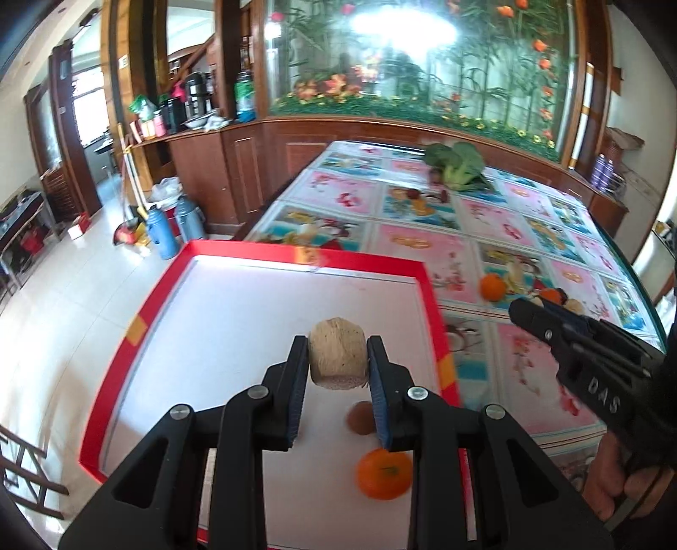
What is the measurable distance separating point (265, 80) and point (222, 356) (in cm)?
145.0

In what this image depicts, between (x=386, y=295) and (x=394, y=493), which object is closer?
(x=394, y=493)

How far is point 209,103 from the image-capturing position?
121.4 cm

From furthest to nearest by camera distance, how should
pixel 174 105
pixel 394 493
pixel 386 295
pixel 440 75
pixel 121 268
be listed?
1. pixel 121 268
2. pixel 174 105
3. pixel 440 75
4. pixel 386 295
5. pixel 394 493

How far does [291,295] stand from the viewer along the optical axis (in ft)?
0.81

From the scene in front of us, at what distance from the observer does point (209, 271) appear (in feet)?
0.85

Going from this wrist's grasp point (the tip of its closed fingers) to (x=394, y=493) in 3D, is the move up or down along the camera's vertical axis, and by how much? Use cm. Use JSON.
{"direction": "down", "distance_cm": 8.3}

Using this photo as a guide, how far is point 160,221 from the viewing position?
127.3cm

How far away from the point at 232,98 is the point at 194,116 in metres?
0.31

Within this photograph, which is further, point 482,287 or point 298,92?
point 298,92

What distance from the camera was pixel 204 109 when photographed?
4.029 feet

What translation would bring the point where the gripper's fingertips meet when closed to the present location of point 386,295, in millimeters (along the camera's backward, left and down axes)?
(-124, -50, -19)

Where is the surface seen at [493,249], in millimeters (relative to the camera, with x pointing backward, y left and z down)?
(-324, -228, -43)

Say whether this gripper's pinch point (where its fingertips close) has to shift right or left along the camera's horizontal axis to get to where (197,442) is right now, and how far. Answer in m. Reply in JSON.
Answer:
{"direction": "left", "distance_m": 0.042}

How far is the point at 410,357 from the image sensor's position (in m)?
0.20

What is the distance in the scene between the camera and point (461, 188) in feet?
1.49

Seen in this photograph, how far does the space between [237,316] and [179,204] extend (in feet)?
4.82

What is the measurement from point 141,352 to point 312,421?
6.31 inches

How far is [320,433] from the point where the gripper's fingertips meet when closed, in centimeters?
7.3

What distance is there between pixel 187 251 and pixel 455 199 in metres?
0.44

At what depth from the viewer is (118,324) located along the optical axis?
1.04 metres

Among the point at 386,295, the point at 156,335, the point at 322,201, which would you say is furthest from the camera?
the point at 322,201

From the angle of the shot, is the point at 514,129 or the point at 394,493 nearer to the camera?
the point at 394,493

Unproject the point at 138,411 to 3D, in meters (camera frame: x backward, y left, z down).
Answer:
(-0.140, 0.154, 0.104)

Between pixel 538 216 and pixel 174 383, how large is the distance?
65.4 centimetres

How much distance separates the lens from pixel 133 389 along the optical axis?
15.2cm

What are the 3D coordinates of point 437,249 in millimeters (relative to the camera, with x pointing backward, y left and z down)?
(-319, -131, -38)
